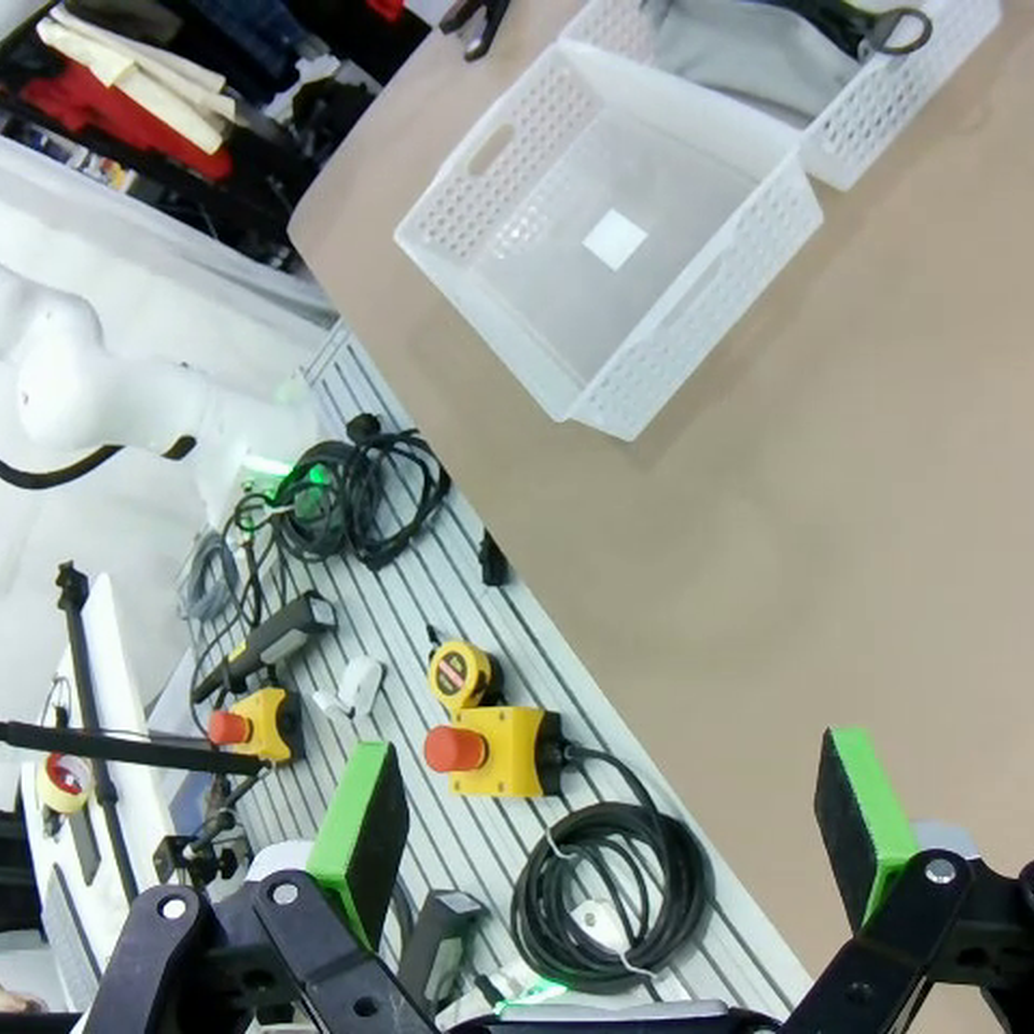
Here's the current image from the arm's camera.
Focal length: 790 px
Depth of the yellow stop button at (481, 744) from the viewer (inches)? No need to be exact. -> 24 in
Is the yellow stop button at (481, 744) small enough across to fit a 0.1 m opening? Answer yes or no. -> yes
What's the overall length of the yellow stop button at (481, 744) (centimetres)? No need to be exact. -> 11 cm
